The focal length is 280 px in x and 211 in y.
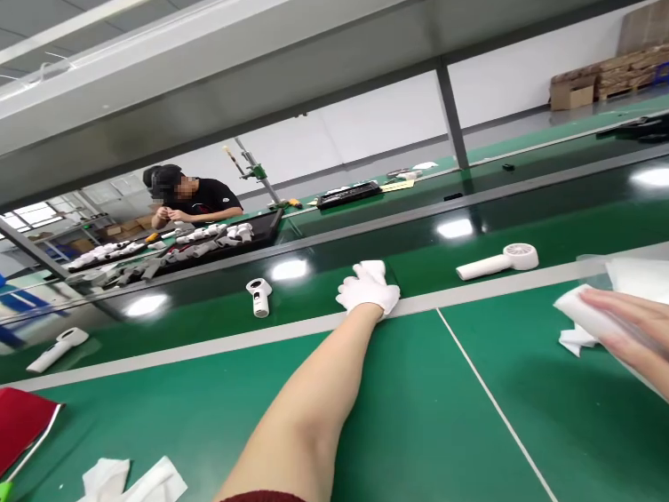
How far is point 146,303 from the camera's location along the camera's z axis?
4118 mm

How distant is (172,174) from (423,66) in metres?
1.369

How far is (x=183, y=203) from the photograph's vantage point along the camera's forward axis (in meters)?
1.643

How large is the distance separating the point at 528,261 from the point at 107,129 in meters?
1.567

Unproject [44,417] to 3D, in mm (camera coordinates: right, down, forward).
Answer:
(-442, 335, 444)

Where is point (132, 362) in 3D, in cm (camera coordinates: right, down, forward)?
(-34.3, 24.8, 48.8)

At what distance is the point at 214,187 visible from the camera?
164.0 centimetres

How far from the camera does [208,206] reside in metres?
1.725

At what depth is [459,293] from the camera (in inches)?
17.05

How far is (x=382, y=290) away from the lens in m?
0.446

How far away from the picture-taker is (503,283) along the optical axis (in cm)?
42.3

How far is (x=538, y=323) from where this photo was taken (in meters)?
0.348

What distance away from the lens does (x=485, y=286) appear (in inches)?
16.83

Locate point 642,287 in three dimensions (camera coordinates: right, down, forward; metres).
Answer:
(0.367, 0.057, 0.345)
